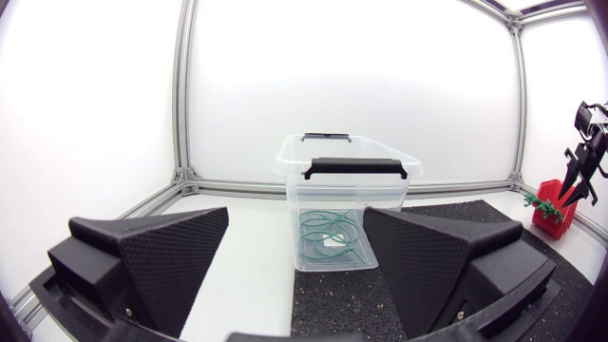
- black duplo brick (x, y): Not found.
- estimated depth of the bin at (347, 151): 20 inches.
